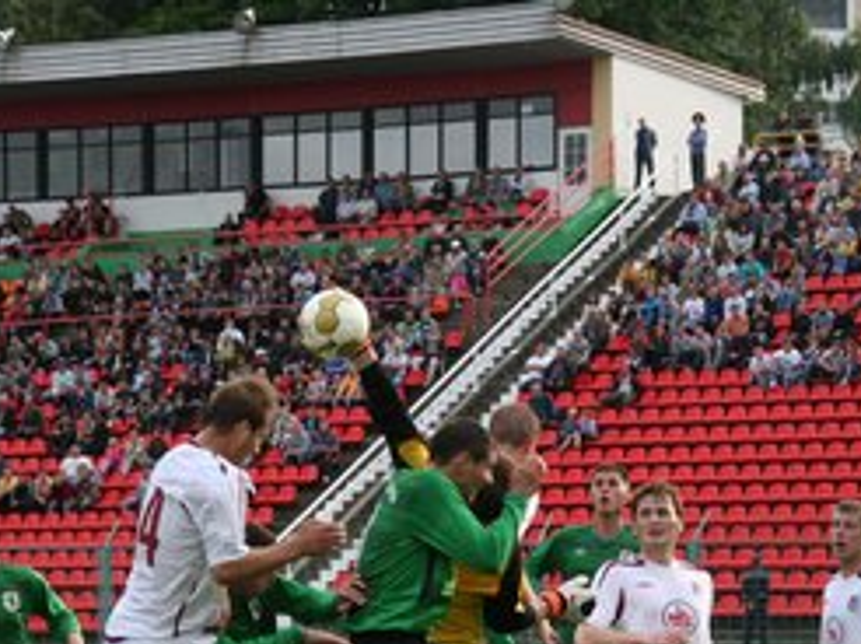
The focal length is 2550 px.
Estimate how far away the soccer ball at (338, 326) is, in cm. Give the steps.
Edge pixels: (296, 322), (370, 322)
Physical size ≈ 29.0 cm
Size in pixels = 370 - 296 = 74 px
Distance from the camera = focal length * physical size / size in pixels = 2550 * 29.0 / 74 = 999.3 cm
